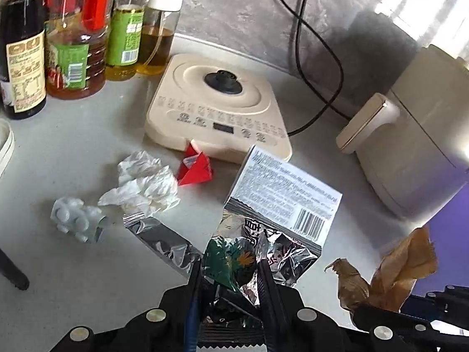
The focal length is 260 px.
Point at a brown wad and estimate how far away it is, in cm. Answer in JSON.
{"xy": [391, 270], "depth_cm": 12.2}
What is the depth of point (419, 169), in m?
0.280
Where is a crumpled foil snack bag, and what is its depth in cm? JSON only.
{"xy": [250, 253], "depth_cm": 12.3}
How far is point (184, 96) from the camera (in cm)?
28.1
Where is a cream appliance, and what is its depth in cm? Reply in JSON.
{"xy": [437, 132], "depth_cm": 24.3}
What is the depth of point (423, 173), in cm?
27.8
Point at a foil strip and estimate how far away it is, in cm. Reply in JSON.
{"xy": [163, 243], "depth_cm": 17.0}
